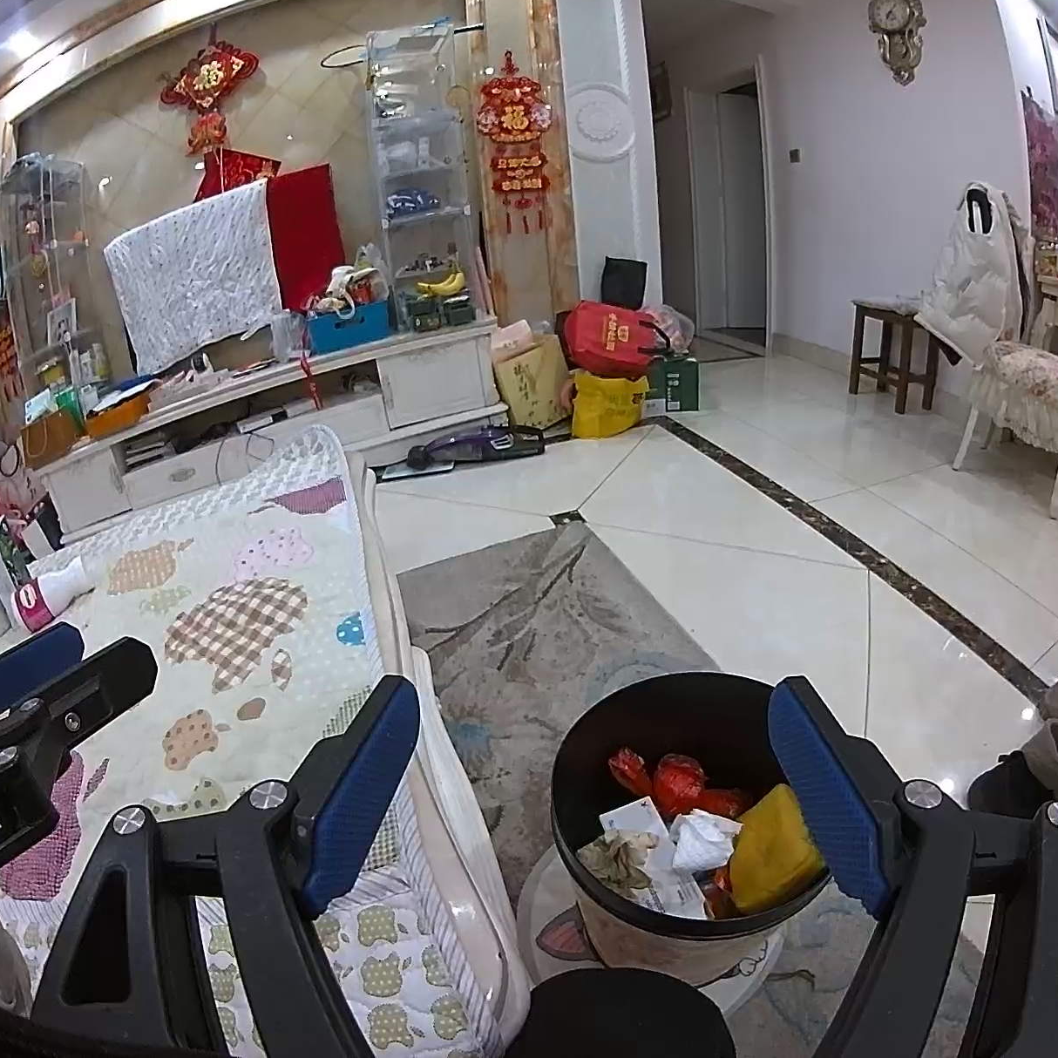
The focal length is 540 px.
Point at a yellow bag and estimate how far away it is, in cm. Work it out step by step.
Location: (607, 406)
Edges: (573, 404), (641, 406)
Apparent span = √((641 - 573)² + (406 - 404)²) = 68 px
Actual span ≈ 25.1 cm
Depth = focal length · actual span / apparent span = 540 · 25.1 / 68 = 199.3 cm
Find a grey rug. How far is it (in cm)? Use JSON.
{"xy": [535, 627], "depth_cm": 108.5}
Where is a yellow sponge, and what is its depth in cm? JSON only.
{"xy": [777, 859], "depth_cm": 29.2}
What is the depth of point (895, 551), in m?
1.223
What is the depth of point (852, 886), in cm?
6.3
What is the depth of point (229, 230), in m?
1.465
